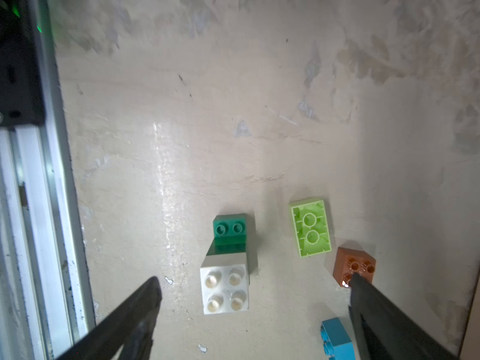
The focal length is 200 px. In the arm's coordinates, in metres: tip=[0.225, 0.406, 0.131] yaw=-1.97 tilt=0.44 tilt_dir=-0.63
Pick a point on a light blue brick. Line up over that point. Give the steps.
Light blue brick: at (335, 339)
Where the gripper would land: (245, 231)
Gap right in the image ≈ 0.090 m
Gap up in the image ≈ -0.100 m
Image right, in the arm's axes = (cos(yaw), sin(yaw)) = (cos(-1.97), sin(-1.97)) = (-0.389, -0.921)
Image up, in the arm's axes = (-sin(yaw), cos(yaw)) = (0.921, -0.389)
Move = gap right × image right + gap up × image up = 0.090 × (-0.389, -0.921) + (-0.100) × (0.921, -0.389) = (-0.127, -0.044) m
Target = tip + move = (0.225, 0.406) + (-0.127, -0.044) = (0.098, 0.362) m
Length of the move = √((-0.127)² + (-0.044)²) = 0.134 m
Already lined up (within 0.02 m)? 0.134 ≥ 0.02, so no
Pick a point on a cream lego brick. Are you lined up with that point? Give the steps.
Cream lego brick: at (224, 288)
Where the gripper would land: (245, 231)
Gap right in the image ≈ -0.017 m
Gap up in the image ≈ -0.021 m
Image right, in the arm's axes = (cos(yaw), sin(yaw)) = (cos(-1.97), sin(-1.97)) = (-0.389, -0.921)
Image up, in the arm's axes = (-sin(yaw), cos(yaw)) = (0.921, -0.389)
Move = gap right × image right + gap up × image up = -0.017 × (-0.389, -0.921) + (-0.021) × (0.921, -0.389) = (-0.013, 0.024) m
Target = tip + move = (0.225, 0.406) + (-0.013, 0.024) = (0.212, 0.430) m
Length of the move = √((-0.013)² + 0.024²) = 0.027 m
Lined up (within 0.02 m)? 0.027 ≥ 0.02, so no
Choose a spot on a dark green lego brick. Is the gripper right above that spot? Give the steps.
Dark green lego brick: at (230, 230)
Where the gripper would land: (245, 231)
Gap right in the image ≈ -0.013 m
Gap up in the image ≈ 0.001 m
Image right, in the arm's axes = (cos(yaw), sin(yaw)) = (cos(-1.97), sin(-1.97)) = (-0.389, -0.921)
Image up, in the arm's axes = (-sin(yaw), cos(yaw)) = (0.921, -0.389)
Move = gap right × image right + gap up × image up = -0.013 × (-0.389, -0.921) + 0.001 × (0.921, -0.389) = (0.006, 0.012) m
Target = tip + move = (0.225, 0.406) + (0.006, 0.012) = (0.231, 0.418) m
Length of the move = √(0.006² + 0.012²) = 0.013 m
Lined up (within 0.02 m)? 0.013 < 0.02, so yes
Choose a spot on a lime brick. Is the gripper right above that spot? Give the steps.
Lime brick: at (311, 228)
Where the gripper would land: (245, 231)
Gap right in the image ≈ 0.066 m
Gap up in the image ≈ 0.002 m
Image right, in the arm's axes = (cos(yaw), sin(yaw)) = (cos(-1.97), sin(-1.97)) = (-0.389, -0.921)
Image up, in the arm's axes = (-sin(yaw), cos(yaw)) = (0.921, -0.389)
Move = gap right × image right + gap up × image up = 0.066 × (-0.389, -0.921) + 0.002 × (0.921, -0.389) = (-0.024, -0.062) m
Target = tip + move = (0.225, 0.406) + (-0.024, -0.062) = (0.201, 0.344) m
Length of the move = √((-0.024)² + (-0.062)²) = 0.066 m
Lined up (within 0.02 m)? 0.066 ≥ 0.02, so no
